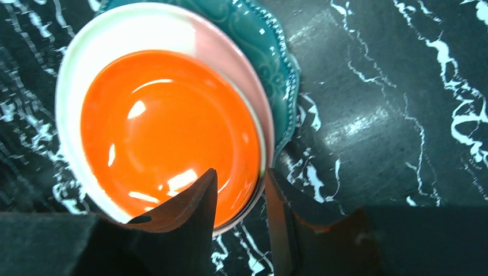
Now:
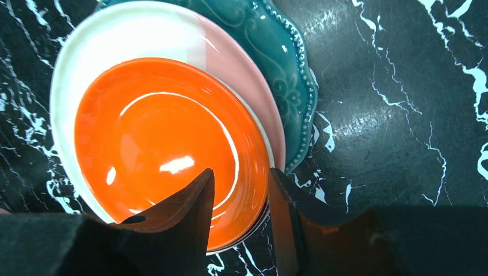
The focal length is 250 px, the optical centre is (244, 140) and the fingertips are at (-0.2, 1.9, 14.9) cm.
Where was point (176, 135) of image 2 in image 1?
[173, 122]
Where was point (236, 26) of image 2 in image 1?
[221, 21]
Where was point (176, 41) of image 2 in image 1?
[170, 35]
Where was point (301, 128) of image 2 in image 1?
[286, 107]
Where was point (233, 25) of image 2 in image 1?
[218, 20]
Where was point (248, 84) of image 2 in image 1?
[235, 68]
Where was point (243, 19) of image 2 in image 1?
[227, 14]
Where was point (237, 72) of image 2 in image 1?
[224, 58]
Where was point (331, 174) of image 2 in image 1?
[320, 152]
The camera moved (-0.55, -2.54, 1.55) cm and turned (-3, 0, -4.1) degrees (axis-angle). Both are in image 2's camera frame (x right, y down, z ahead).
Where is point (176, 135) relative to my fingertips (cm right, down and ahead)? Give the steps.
In image 1: (173, 122)
Lens distortion: small
Corrected for the turn = (173, 122) rotated by (3, 0, 4.1) degrees = (175, 104)
Parallax in y = 104 - 135 = -31 px
Pixels from centre = 104 - 140 = -36 px
Depth = (focal length × move down - pixels from centre × move ahead) / parallax = (250 × (-2.54) - (-36) × 1.55) / (-31) = (-635 - (-55.8)) / (-31) = -579.2 / (-31) = 18.7 cm
Right of the camera = (x - centre x) × depth / focal length = (176 - 244) × 18.7 / 250 = -5.1 cm
Down from the camera = (y - centre y) × depth / focal length = (135 - 140) × 18.7 / 250 = -0.4 cm
Offset = (right, down, depth) - fingertips = (-5.1, -0.4, 18.7) - (-0.2, 1.9, 14.9) = (-4.9, -2.3, 3.8) cm
Would closing now pinch that exact spot? no
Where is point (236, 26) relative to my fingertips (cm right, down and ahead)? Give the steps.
In image 1: (221, 21)
Lens distortion: small
Corrected for the turn = (221, 21) rotated by (3, 0, 4.1) degrees = (230, 3)
Parallax in y = 3 - 26 = -23 px
Pixels from centre = 3 - 140 = -137 px
Depth = (focal length × move down - pixels from centre × move ahead) / parallax = (250 × (-2.54) - (-137) × 1.55) / (-23) = (-635 - (-212.35)) / (-23) = -422.65 / (-23) = 18.4 cm
Right of the camera = (x - centre x) × depth / focal length = (236 - 244) × 18.4 / 250 = -0.6 cm
Down from the camera = (y - centre y) × depth / focal length = (26 - 140) × 18.4 / 250 = -8.4 cm
Offset = (right, down, depth) - fingertips = (-0.6, -8.4, 18.4) - (-0.2, 1.9, 14.9) = (-0.4, -10.3, 3.5) cm
Would closing now pinch that exact spot? no
